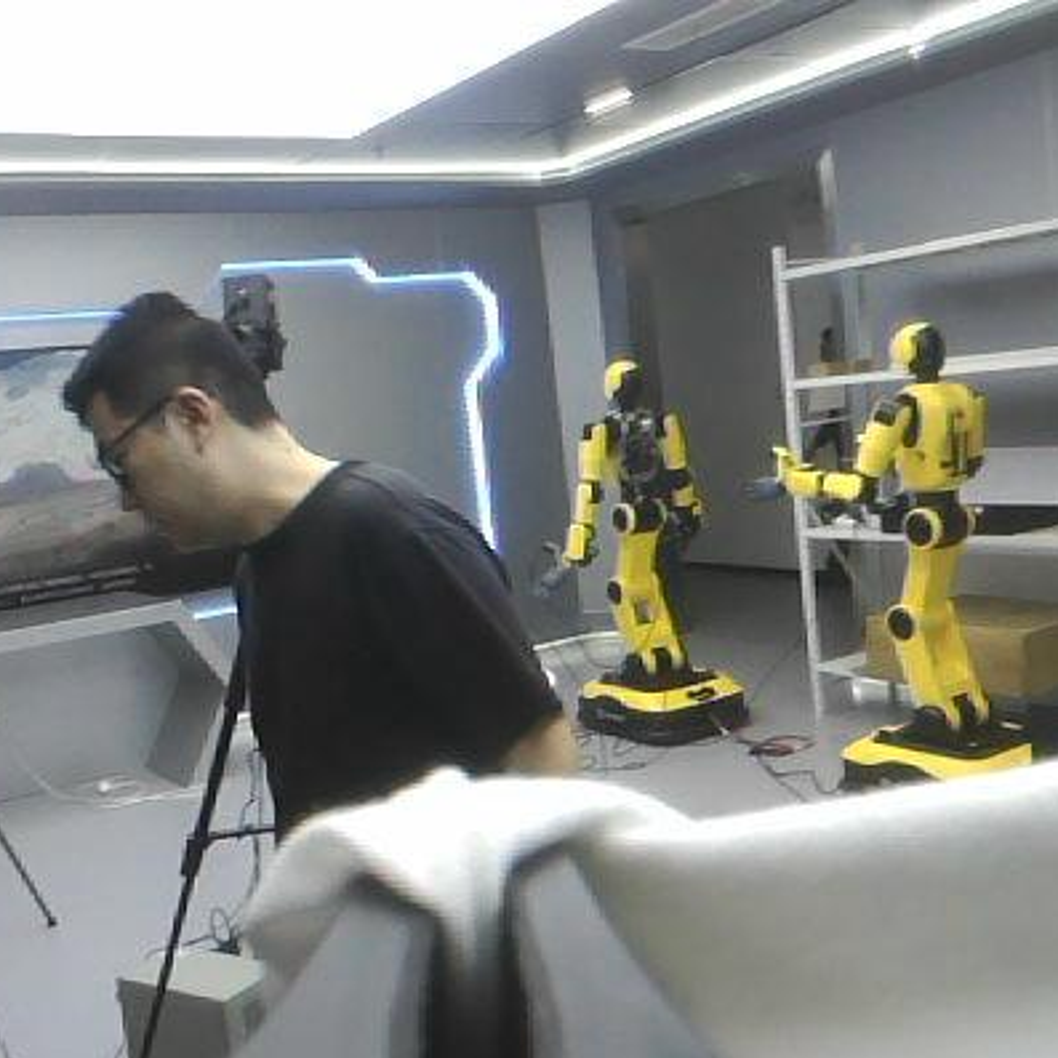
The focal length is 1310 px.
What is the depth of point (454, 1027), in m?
0.099
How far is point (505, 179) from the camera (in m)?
5.341
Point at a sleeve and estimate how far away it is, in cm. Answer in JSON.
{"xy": [438, 600], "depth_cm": 116.6}
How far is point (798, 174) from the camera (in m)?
5.147
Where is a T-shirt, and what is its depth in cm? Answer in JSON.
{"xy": [331, 579], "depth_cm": 120.2}
